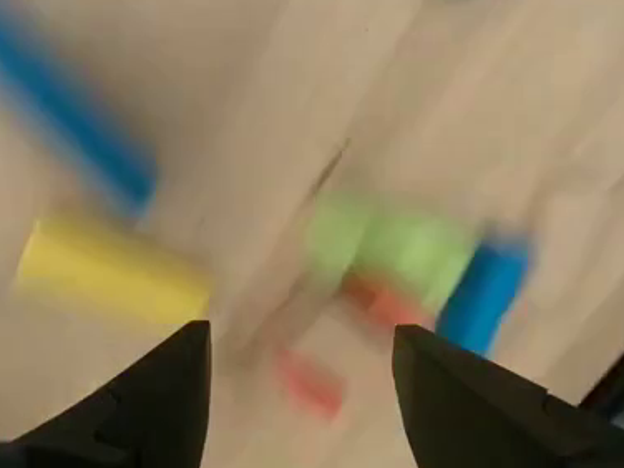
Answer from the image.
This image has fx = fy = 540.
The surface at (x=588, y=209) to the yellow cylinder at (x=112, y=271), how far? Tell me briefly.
Best guess: 21.6 centimetres.
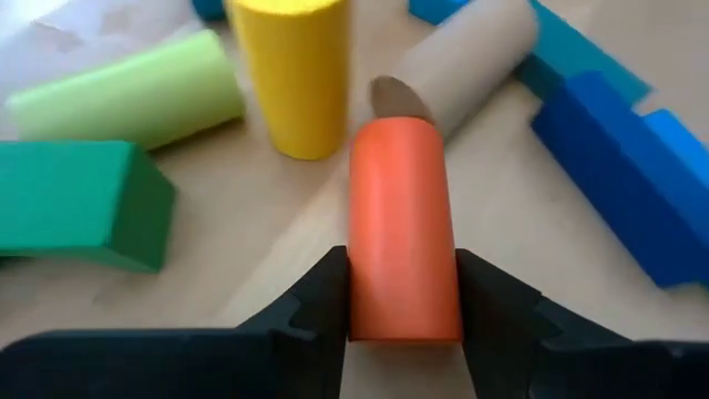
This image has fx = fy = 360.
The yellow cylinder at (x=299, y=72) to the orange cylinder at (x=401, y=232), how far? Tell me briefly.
Best guess: 4.7 centimetres.
